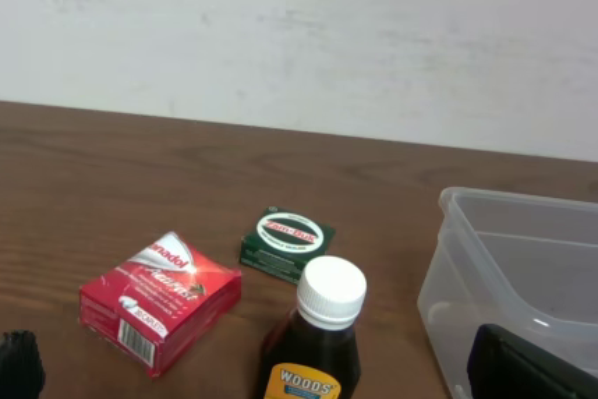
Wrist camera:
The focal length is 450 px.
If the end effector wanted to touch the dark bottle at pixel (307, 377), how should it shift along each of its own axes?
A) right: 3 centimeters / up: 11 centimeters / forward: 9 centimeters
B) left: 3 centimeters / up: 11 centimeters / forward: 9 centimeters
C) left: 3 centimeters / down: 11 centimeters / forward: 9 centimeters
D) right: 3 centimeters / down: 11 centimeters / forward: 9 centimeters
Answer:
D
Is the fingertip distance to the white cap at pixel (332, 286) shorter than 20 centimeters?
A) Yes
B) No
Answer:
A
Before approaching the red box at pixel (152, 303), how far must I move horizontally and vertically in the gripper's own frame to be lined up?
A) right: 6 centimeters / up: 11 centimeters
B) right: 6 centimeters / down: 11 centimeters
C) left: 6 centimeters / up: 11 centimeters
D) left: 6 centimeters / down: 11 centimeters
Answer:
D
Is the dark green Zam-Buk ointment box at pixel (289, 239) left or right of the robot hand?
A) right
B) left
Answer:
A
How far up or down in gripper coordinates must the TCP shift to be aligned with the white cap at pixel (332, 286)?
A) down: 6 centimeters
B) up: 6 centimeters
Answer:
A
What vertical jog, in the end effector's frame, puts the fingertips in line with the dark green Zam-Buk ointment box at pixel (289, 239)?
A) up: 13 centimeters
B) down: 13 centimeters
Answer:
B
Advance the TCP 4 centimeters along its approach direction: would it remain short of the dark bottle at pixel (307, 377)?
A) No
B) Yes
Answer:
B
